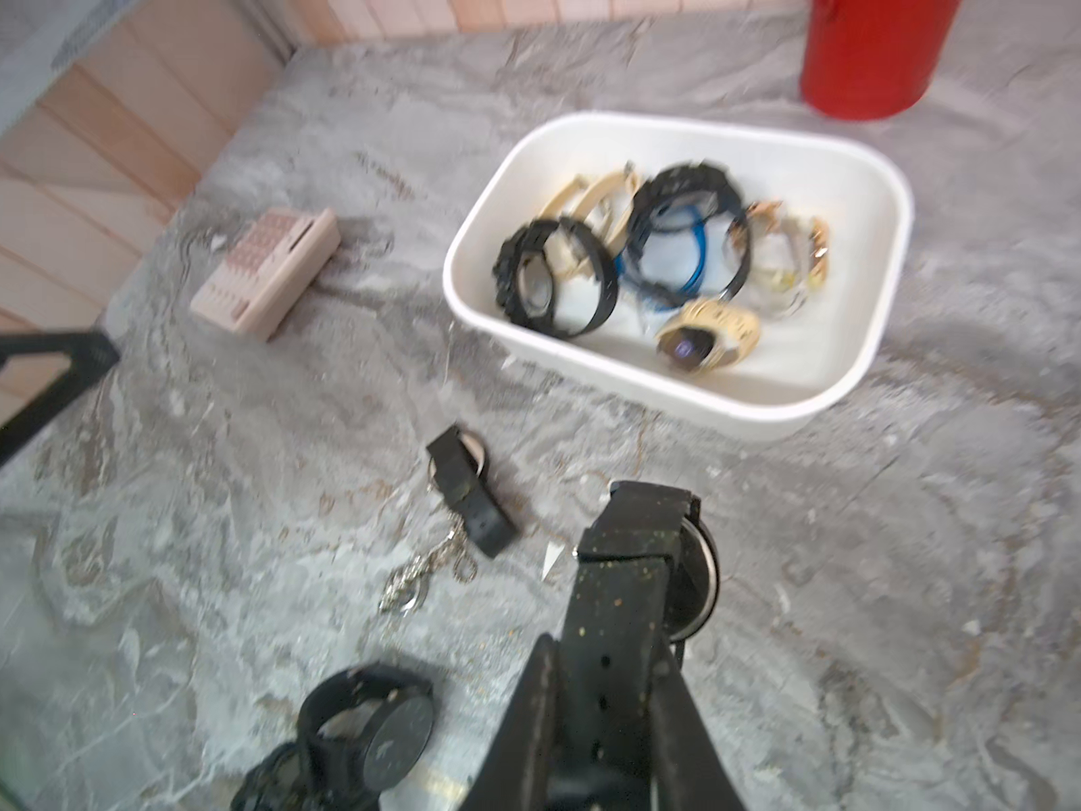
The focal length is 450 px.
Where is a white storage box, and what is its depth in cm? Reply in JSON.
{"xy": [830, 178], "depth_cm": 26.8}
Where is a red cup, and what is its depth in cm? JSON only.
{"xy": [875, 43], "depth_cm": 30.0}
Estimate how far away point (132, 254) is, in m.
0.526
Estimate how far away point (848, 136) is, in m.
0.334
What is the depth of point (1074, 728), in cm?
18.8
